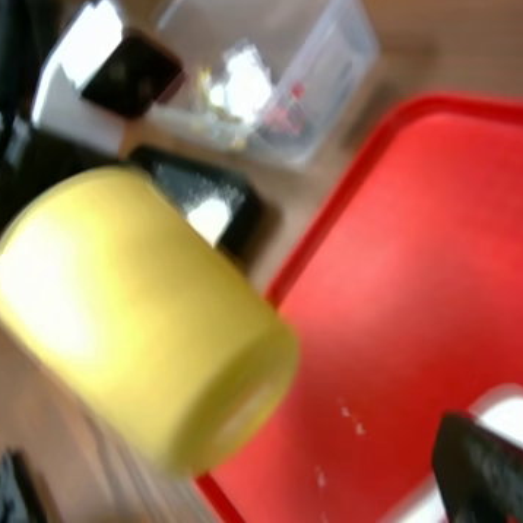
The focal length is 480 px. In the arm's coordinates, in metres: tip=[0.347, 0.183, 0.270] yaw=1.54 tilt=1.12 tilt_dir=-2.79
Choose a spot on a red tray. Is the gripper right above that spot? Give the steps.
Red tray: at (479, 275)
Spot straight below the gripper: (489, 513)
Error right in the picture ≈ 0.037 m (as if seen from straight overhead; perspective puts the point's pixel left of the landing spot)
Error up in the picture ≈ 0.151 m
Picture right, in the arm's axes = (cos(yaw), sin(yaw)) = (cos(1.54), sin(1.54)) = (0.031, 1.000)
Picture up, in the arm's axes = (-sin(yaw), cos(yaw)) = (-1.000, 0.031)
Move = error right · picture right + error up · picture up = 0.037 · (0.031, 1.000) + 0.151 · (-1.000, 0.031) = (-0.150, 0.042) m
Target = tip + move = (0.347, 0.183) + (-0.150, 0.042) = (0.197, 0.225) m
Length of the move = √((-0.150)² + 0.042²) = 0.156 m
Lined up (within 0.02 m)? 0.156 ≥ 0.02, so no
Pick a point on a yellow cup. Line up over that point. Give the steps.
Yellow cup: at (132, 308)
Spot straight below the gripper: (489, 513)
Error right in the picture ≈ -0.027 m
Error up in the picture ≈ 0.036 m
Picture right, in the arm's axes = (cos(yaw), sin(yaw)) = (cos(1.54), sin(1.54)) = (0.031, 1.000)
Picture up, in the arm's axes = (-sin(yaw), cos(yaw)) = (-1.000, 0.031)
Move = error right · picture right + error up · picture up = -0.027 · (0.031, 1.000) + 0.036 · (-1.000, 0.031) = (-0.037, -0.026) m
Target = tip + move = (0.347, 0.183) + (-0.037, -0.026) = (0.310, 0.157) m
Length of the move = √((-0.037)² + (-0.026)²) = 0.045 m
Lined up to begin with (within 0.02 m)? 0.045 ≥ 0.02, so no
